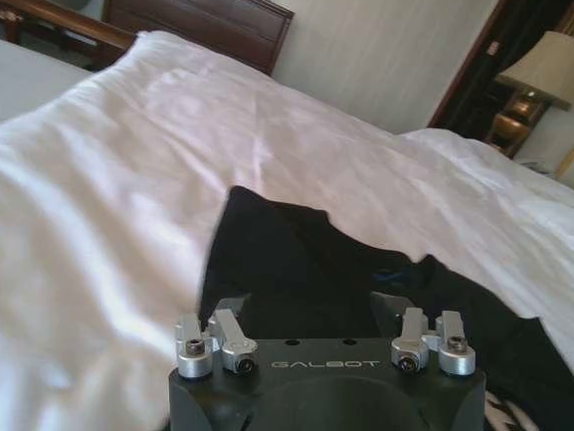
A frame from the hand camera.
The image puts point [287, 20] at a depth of 2.613 metres.
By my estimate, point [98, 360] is 0.219 metres from the camera.
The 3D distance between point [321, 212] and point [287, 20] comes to 2.518 metres.
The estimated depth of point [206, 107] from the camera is 0.731 metres.
